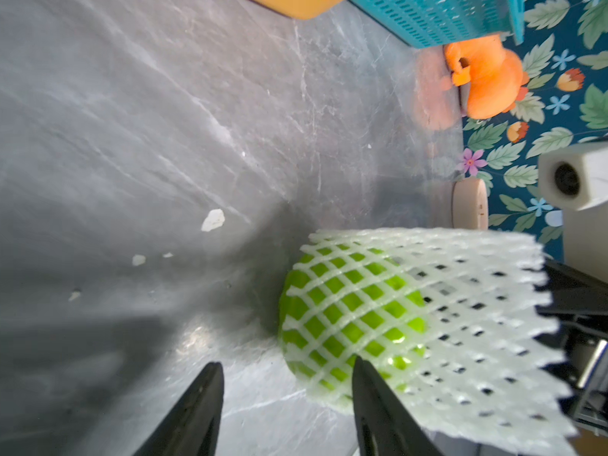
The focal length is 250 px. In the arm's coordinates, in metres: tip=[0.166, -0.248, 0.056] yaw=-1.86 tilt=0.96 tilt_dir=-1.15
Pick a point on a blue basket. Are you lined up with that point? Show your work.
Blue basket: at (428, 22)
Going straight down, the gripper lands at: (225, 345)
Error right in the picture ≈ 0.195 m
Error up in the picture ≈ 0.261 m
Picture right, in the arm's axes = (cos(yaw), sin(yaw)) = (cos(-1.86), sin(-1.86)) = (-0.285, -0.958)
Picture up, in the arm's axes = (-sin(yaw), cos(yaw)) = (0.958, -0.285)
Move = error right · picture right + error up · picture up = 0.195 · (-0.285, -0.958) + 0.261 · (0.958, -0.285) = (0.194, -0.261) m
Target = tip + move = (0.166, -0.248) + (0.194, -0.261) = (0.360, -0.509) m
Length of the move = √(0.194² + (-0.261)²) = 0.325 m
Lined up (within 0.02 m)? 0.325 ≥ 0.02, so no
